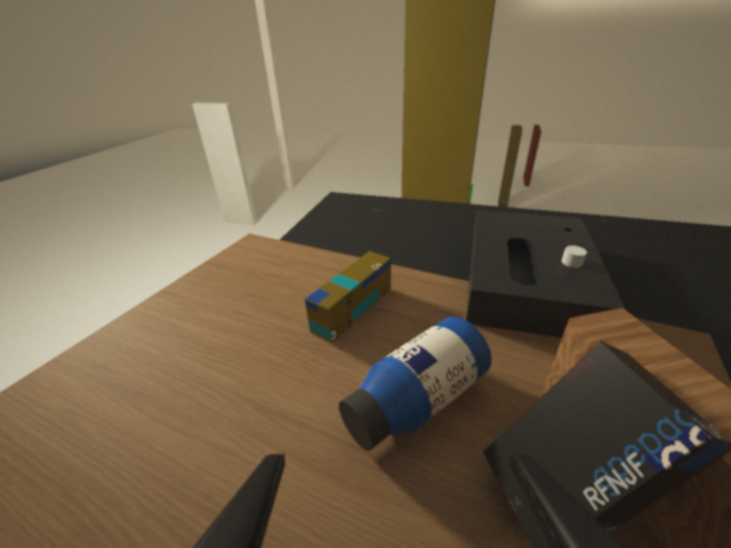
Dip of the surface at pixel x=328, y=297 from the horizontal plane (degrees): 0
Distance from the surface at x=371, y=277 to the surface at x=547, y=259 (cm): 15.2
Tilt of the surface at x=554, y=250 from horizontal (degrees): 0
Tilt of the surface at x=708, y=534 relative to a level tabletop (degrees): 90
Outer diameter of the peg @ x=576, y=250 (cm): 1.5
